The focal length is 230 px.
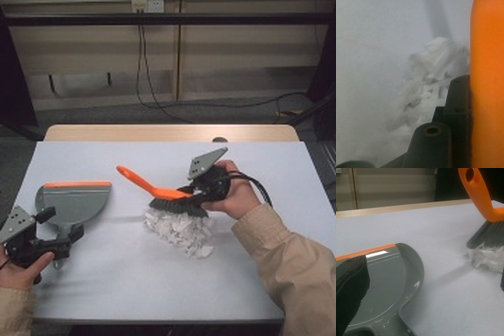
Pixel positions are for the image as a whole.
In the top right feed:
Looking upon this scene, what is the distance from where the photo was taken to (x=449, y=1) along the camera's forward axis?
0.235 m

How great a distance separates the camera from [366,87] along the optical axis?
0.199 metres

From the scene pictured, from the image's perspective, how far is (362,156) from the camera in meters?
0.172

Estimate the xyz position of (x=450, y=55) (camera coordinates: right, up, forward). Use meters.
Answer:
(0.028, 0.025, 0.202)

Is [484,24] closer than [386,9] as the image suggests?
Yes

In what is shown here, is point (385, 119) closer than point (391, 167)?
No

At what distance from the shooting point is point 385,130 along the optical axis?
18.0 centimetres

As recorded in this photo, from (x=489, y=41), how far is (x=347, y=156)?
0.136 metres

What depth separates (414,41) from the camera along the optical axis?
0.708 ft

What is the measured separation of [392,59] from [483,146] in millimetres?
146

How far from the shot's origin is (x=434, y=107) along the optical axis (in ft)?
0.600

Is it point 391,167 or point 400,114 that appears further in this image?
point 400,114

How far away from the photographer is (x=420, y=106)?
0.608ft

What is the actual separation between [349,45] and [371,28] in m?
0.025

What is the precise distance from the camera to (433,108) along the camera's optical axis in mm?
183

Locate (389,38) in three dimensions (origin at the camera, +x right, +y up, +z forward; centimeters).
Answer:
(-2.6, 4.2, 22.1)

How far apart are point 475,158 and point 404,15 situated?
0.602 feet
